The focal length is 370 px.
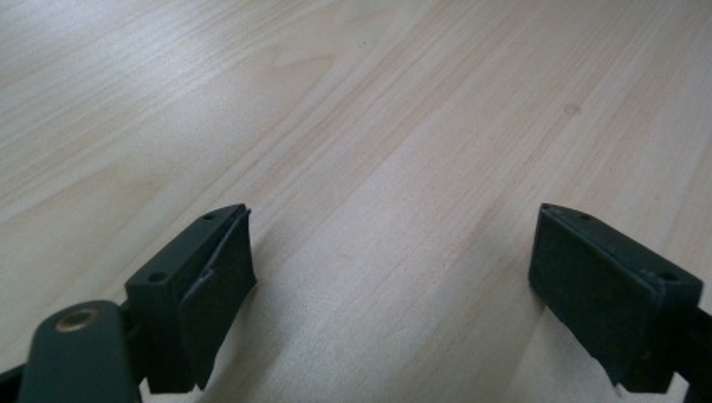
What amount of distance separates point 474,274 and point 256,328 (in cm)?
6.3

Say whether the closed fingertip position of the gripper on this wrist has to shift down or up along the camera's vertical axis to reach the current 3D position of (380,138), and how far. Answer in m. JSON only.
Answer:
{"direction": "up", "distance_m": 0.030}

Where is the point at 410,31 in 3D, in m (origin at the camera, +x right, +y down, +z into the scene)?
(0.023, -0.074, 0.157)

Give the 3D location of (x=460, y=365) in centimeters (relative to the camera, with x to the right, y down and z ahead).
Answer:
(2.7, 4.2, 9.4)

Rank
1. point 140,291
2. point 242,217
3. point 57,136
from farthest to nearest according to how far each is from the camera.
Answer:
point 57,136 > point 242,217 > point 140,291

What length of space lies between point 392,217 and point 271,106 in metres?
0.063

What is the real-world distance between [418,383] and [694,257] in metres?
0.091

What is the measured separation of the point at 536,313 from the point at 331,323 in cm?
5.7

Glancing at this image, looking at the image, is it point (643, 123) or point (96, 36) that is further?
point (96, 36)

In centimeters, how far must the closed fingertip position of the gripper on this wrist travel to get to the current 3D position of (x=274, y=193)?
3.8

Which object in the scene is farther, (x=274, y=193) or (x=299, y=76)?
(x=299, y=76)

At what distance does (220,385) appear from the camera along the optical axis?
3.64 inches

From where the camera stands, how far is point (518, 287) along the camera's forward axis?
104 millimetres

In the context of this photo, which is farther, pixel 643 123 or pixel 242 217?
pixel 643 123

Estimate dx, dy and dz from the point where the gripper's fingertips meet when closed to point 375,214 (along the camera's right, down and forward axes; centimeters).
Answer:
(-0.4, -0.4, 0.2)

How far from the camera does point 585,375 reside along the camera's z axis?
9.3 centimetres

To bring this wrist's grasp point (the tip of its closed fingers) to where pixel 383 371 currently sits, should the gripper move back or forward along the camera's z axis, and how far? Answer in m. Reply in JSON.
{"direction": "back", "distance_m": 0.020}

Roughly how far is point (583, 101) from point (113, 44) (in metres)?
0.192

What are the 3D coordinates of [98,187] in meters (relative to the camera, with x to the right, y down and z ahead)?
(-0.086, -0.005, 0.120)

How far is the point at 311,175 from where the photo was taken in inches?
4.80

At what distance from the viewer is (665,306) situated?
58 mm

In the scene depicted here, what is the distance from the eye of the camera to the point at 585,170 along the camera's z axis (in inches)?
4.82

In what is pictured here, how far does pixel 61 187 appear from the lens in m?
0.120

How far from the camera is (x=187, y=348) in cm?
6.2

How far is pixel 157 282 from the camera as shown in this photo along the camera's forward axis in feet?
0.198

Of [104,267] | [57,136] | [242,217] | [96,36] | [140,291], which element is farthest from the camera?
[96,36]

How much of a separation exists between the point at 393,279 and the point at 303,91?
0.262 feet
